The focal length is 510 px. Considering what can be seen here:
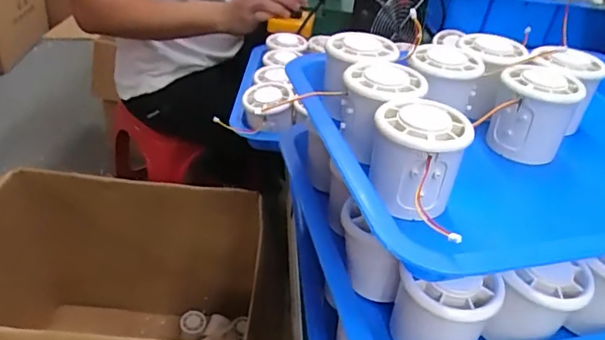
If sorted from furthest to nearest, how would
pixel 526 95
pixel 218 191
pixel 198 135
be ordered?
1. pixel 198 135
2. pixel 218 191
3. pixel 526 95

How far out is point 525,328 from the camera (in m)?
0.303

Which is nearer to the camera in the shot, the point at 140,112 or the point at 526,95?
the point at 526,95

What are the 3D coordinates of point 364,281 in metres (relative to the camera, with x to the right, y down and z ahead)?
(0.040, 0.072, 0.330)

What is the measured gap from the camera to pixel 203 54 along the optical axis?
1041mm

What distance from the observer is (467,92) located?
0.388 metres

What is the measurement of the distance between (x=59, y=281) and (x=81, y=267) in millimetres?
74

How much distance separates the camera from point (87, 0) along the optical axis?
0.823m

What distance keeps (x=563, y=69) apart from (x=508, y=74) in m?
0.051

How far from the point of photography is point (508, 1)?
3.135ft

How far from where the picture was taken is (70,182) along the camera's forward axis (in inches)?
38.70

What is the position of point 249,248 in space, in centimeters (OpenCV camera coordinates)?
(-10.8, 15.9, 102.5)

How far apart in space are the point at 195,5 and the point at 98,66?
727mm

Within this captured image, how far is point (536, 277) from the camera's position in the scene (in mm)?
289

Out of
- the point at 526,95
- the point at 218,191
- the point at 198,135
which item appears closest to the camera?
the point at 526,95

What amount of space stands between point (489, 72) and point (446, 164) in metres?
0.128

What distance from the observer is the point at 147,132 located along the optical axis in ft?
3.692

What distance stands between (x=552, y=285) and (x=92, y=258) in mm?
974

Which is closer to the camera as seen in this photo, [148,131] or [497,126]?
[497,126]

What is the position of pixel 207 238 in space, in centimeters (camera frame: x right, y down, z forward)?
(-19.2, 13.9, 103.1)

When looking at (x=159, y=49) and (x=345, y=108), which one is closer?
(x=345, y=108)

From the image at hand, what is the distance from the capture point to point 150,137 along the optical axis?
1.136 metres

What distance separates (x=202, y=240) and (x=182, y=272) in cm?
10.8
